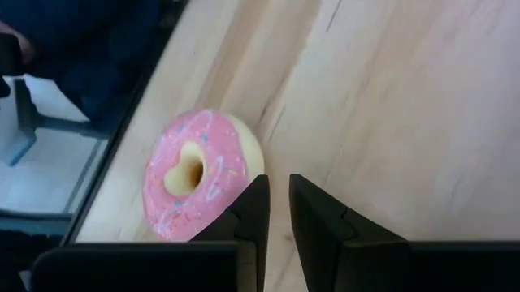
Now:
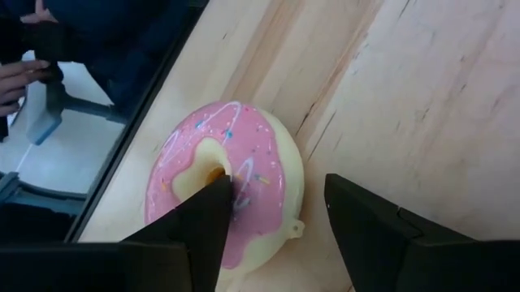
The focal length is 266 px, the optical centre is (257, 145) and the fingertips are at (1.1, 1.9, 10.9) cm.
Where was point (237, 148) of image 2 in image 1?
[211, 149]
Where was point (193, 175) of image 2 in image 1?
[180, 171]
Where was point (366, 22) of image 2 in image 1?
[304, 36]
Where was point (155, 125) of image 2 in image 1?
[139, 132]
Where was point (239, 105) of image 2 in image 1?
[210, 112]
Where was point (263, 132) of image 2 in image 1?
[230, 136]
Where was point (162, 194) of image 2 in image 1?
[156, 188]
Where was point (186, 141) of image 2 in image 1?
[172, 144]
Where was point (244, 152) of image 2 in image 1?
[216, 152]
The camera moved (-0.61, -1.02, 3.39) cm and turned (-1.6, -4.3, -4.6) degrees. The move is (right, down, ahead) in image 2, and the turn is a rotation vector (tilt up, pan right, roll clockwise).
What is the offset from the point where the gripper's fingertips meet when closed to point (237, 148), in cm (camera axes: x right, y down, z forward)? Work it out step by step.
Match in image 1: (211, 149)
Lens distortion: small
With the camera's turn undone = (211, 149) rotated by (1.6, 4.3, 4.6) degrees = (231, 139)
Disparity in y = 139 − 148 = -9 px, too small to triangulate
Estimated depth ≈ 10.9 cm
Right of the camera = (x − centre x) × depth ÷ focal length = (237 − 257) × 10.9 ÷ 266 = -0.8 cm
Down from the camera = (y − centre y) × depth ÷ focal length = (148 − 145) × 10.9 ÷ 266 = 0.1 cm
From the fingertips = (right, down, depth) − fingertips = (-0.8, 0.1, 10.9) − (1.1, 1.9, 10.9) = (-1.9, -1.8, 0.0) cm
Between the fingers? maybe
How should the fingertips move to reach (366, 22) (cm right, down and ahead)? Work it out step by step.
Match in image 1: (304, 36)
Lens distortion: small
With the camera's turn undone = (304, 36) rotated by (1.6, 4.3, 4.6) degrees = (335, 30)
Disparity in x = 335 − 366 = -31 px
Pixels from centre = 335 − 257 = 78 px
Depth = (focal length × move right − pixels from centre × move ahead) ÷ disparity = (266 × (-0.61) − 78 × 3.39) ÷ (-31) = (-162.26 − 264.42) ÷ (-31) = -426.68 ÷ (-31) = 13.8 cm
Right of the camera = (x − centre x) × depth ÷ focal length = (366 − 257) × 13.8 ÷ 266 = 5.7 cm
Down from the camera = (y − centre y) × depth ÷ focal length = (22 − 145) × 13.8 ÷ 266 = -6.4 cm
From the fingertips = (right, down, depth) − fingertips = (5.7, -6.4, 13.8) − (1.1, 1.9, 10.9) = (4.6, -8.3, 2.9) cm
Between the fingers? no
